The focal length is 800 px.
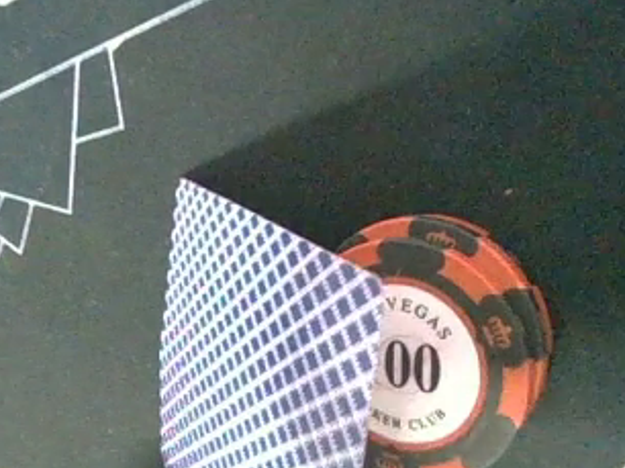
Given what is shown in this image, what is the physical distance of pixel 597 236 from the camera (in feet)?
0.399

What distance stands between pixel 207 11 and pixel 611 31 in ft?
0.240

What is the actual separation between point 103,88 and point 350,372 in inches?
3.65

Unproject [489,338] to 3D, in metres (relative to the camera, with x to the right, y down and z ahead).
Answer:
(0.026, 0.015, 0.121)

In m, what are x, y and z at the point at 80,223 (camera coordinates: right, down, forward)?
(-0.053, -0.002, 0.178)

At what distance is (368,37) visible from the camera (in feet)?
0.449

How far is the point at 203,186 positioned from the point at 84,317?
4.7 centimetres

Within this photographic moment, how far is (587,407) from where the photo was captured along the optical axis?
0.409 feet

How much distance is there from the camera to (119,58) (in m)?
0.167

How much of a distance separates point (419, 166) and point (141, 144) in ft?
0.203

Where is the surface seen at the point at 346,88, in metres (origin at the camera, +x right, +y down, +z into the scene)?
(0.006, -0.025, 0.140)

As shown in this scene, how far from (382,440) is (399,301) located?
0.023 metres

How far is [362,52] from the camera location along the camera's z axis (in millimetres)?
138

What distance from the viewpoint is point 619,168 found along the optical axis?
0.390 feet

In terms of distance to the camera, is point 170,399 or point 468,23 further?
point 170,399

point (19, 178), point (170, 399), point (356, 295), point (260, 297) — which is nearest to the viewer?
point (356, 295)

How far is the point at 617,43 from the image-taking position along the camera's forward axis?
0.118 m

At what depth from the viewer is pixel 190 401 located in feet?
0.510

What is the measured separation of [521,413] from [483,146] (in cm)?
4.1

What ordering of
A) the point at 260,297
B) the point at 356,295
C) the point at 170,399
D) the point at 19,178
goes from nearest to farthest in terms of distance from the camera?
the point at 356,295, the point at 260,297, the point at 170,399, the point at 19,178

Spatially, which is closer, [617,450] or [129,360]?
[617,450]

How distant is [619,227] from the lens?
4.72 inches

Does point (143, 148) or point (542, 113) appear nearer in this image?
point (542, 113)
